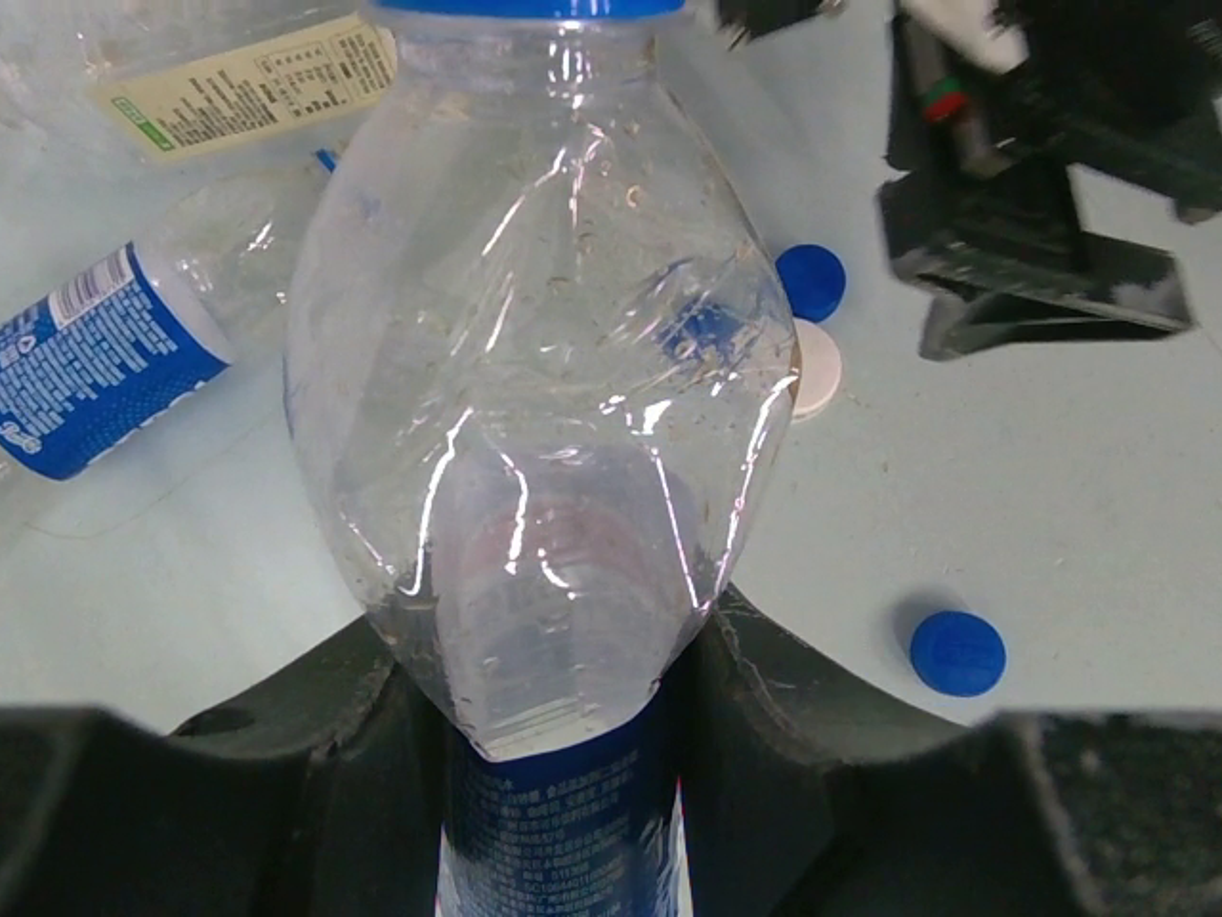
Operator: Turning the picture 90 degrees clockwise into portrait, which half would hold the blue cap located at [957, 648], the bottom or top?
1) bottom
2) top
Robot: 1) bottom
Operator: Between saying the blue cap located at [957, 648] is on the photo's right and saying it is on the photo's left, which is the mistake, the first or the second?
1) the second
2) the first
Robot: 1) the second
